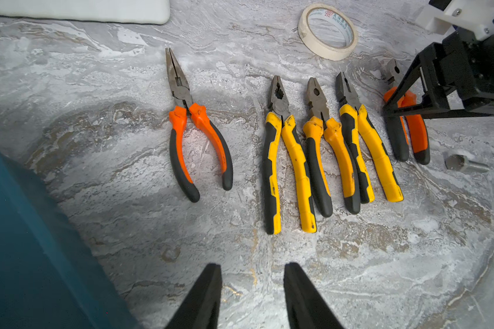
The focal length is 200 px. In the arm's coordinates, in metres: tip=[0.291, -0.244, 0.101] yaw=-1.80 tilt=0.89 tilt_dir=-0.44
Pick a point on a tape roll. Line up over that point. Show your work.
Tape roll: pixel (322, 11)
Where the gripper would land: (228, 264)
Error right in the image ≈ 0.136 m
Error up in the image ≈ 0.349 m
Image right, in the arm's axes = (cos(yaw), sin(yaw)) = (cos(-1.80), sin(-1.80)) = (-0.227, -0.974)
Image up, in the arm's axes = (-sin(yaw), cos(yaw)) = (0.974, -0.227)
Move = error right × image right + error up × image up = 0.136 × (-0.227, -0.974) + 0.349 × (0.974, -0.227) = (0.309, -0.212) m
Target = tip + move = (0.291, -0.244) + (0.309, -0.212) = (0.600, -0.456) m
Length of the move = √(0.309² + (-0.212)²) = 0.375 m
Lined up already (within 0.02 m)? 0.375 ≥ 0.02, so no
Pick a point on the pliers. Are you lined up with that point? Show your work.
Pliers: pixel (176, 77)
Where the gripper would land: (228, 264)
Error right in the image ≈ -0.065 m
Error up in the image ≈ 0.172 m
Image right, in the arm's axes = (cos(yaw), sin(yaw)) = (cos(-1.80), sin(-1.80)) = (-0.227, -0.974)
Image up, in the arm's axes = (-sin(yaw), cos(yaw)) = (0.974, -0.227)
Move = error right × image right + error up × image up = -0.065 × (-0.227, -0.974) + 0.172 × (0.974, -0.227) = (0.182, 0.024) m
Target = tip + move = (0.291, -0.244) + (0.182, 0.024) = (0.473, -0.220) m
Length of the move = √(0.182² + 0.024²) = 0.184 m
Lined up (within 0.02 m)? 0.184 ≥ 0.02, so no
